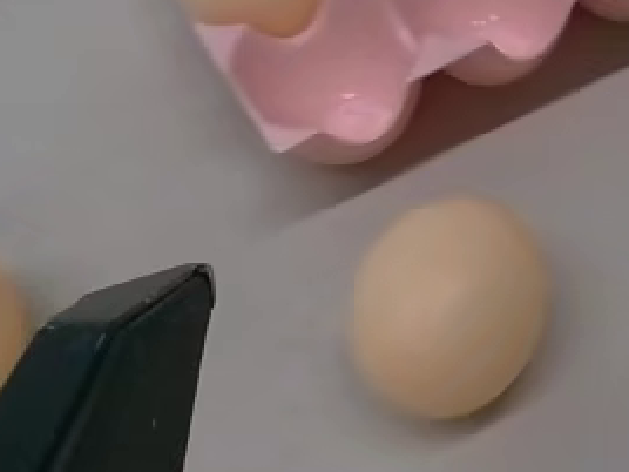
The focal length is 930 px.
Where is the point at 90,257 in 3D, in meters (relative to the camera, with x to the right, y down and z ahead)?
(-0.055, 0.005, 0.241)

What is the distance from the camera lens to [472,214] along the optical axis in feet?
0.593

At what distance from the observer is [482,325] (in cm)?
16.5

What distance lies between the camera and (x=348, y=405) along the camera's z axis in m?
0.192

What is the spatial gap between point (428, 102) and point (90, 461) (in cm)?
19.9

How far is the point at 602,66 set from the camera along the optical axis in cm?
25.0

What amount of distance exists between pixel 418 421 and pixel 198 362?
0.097 m

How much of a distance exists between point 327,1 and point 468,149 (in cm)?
5.4

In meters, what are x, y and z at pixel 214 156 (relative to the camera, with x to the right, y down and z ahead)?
(-0.027, -0.022, 0.259)

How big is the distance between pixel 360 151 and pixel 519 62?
4.6cm

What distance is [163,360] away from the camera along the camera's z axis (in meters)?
0.086

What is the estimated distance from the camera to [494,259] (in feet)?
0.558

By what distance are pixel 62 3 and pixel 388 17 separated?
0.450 ft

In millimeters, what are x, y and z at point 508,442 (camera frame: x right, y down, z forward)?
(38, 41, 178)

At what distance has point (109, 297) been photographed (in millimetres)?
89

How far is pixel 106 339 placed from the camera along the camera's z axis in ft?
0.250

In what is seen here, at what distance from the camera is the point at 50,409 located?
0.229 ft
